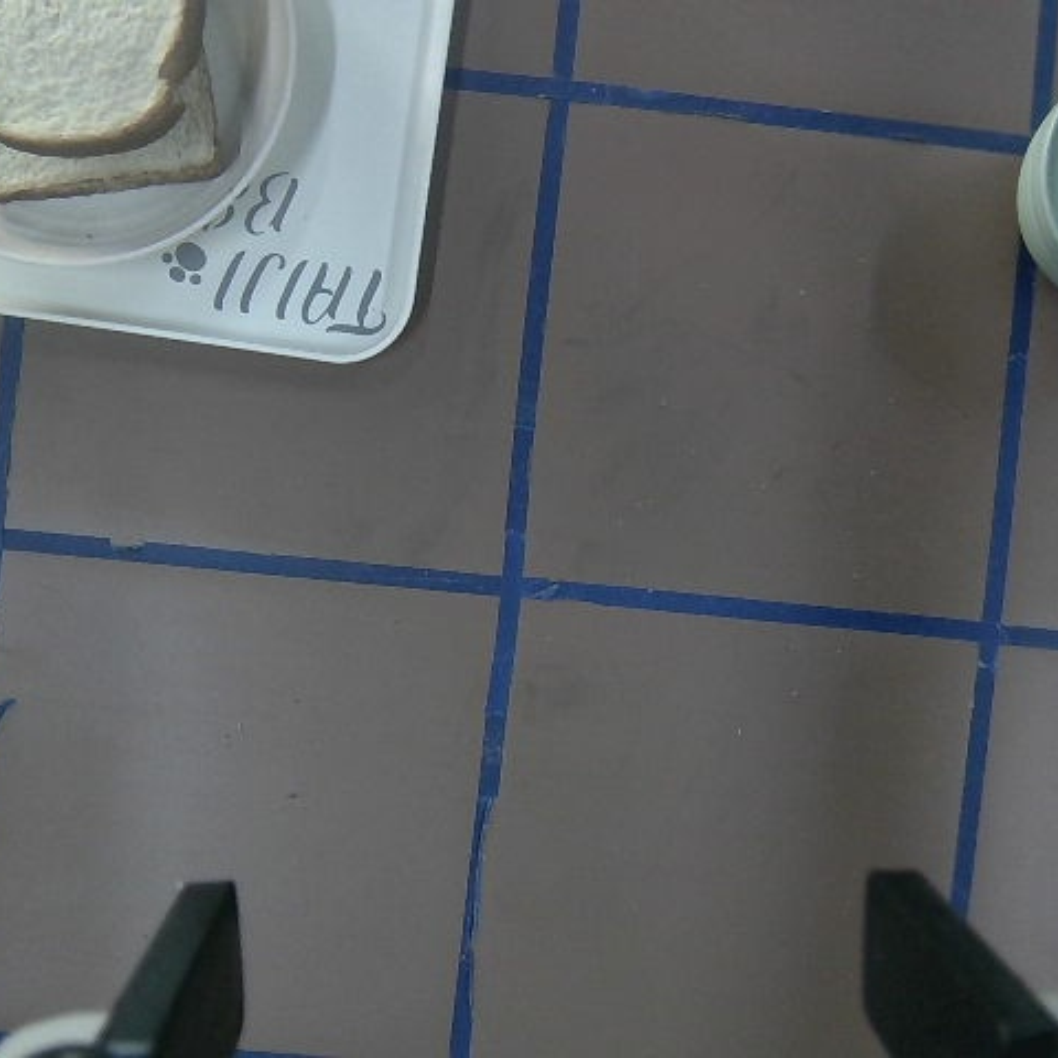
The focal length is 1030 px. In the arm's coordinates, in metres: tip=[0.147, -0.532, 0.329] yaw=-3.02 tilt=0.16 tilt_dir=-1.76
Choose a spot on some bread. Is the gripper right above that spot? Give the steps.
Bread: pixel (71, 78)
Going straight down, the gripper lands at: (464, 681)
Offset right in the picture ≈ -0.165 m
Offset up in the picture ≈ 0.267 m
Picture right, in the arm's axes = (cos(yaw), sin(yaw)) = (cos(-3.02), sin(-3.02)) = (-0.993, -0.121)
Picture up, in the arm's axes = (-sin(yaw), cos(yaw)) = (0.121, -0.993)
Move = offset right · picture right + offset up · picture up = -0.165 · (-0.993, -0.121) + 0.267 · (0.121, -0.993) = (0.196, -0.245) m
Goal = tip + move = (0.147, -0.532) + (0.196, -0.245) = (0.343, -0.777) m
Length of the move = √(0.196² + (-0.245)²) = 0.314 m
Lined up (within 0.02 m)? 0.314 ≥ 0.02, so no
